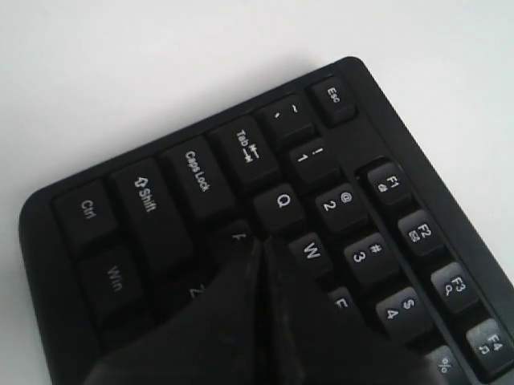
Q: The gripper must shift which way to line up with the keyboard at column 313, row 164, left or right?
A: right
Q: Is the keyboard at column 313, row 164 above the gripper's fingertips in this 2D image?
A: yes
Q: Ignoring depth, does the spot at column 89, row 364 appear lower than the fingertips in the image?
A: yes
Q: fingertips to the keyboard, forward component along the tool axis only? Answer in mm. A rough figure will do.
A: 28
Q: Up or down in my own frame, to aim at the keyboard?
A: up
